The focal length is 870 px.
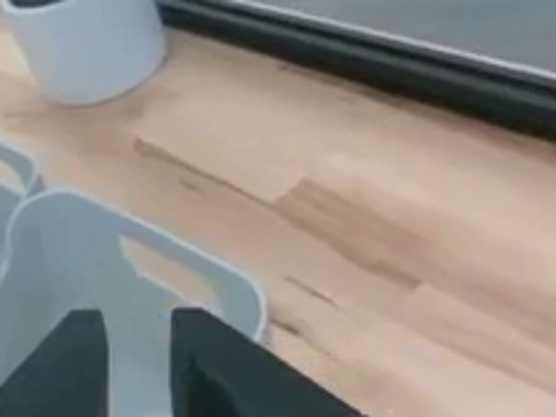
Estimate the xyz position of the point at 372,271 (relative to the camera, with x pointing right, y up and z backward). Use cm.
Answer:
(3.8, -2.7, -39.8)

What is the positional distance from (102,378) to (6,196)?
0.368 meters

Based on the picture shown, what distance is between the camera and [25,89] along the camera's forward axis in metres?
0.610

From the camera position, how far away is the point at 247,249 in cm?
42.6

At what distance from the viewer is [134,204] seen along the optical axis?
474 mm

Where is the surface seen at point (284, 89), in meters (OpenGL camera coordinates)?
(0.002, 0.070, -0.523)

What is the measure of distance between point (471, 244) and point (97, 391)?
0.330 metres

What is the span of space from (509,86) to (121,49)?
235 millimetres

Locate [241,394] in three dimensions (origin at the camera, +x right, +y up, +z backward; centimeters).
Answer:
(-0.4, -1.7, -8.2)

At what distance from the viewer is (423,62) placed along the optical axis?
487 mm

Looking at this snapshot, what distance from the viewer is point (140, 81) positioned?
571 mm

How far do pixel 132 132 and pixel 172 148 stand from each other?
0.124ft

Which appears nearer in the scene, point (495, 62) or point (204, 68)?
point (495, 62)

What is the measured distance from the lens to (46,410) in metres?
0.074

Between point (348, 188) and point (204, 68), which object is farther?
point (204, 68)

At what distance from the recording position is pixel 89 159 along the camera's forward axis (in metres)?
0.518

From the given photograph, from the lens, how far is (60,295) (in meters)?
0.379

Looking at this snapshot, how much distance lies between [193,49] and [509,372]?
0.323m

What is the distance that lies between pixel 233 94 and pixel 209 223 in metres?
0.113

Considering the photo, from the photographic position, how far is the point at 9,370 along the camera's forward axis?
14.60 inches
